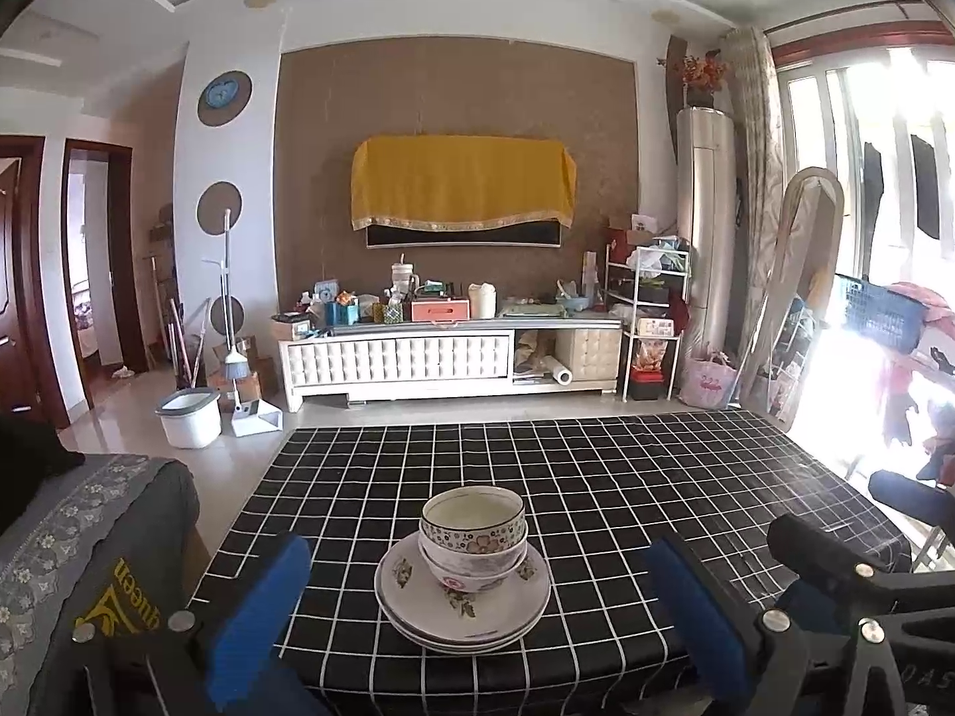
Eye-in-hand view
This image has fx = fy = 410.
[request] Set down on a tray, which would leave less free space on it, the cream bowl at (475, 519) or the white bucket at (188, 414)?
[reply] the white bucket
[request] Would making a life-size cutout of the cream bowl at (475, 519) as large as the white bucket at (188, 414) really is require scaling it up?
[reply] yes
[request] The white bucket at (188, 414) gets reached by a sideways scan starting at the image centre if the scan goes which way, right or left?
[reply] left
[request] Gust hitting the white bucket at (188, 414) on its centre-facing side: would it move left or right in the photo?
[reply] left
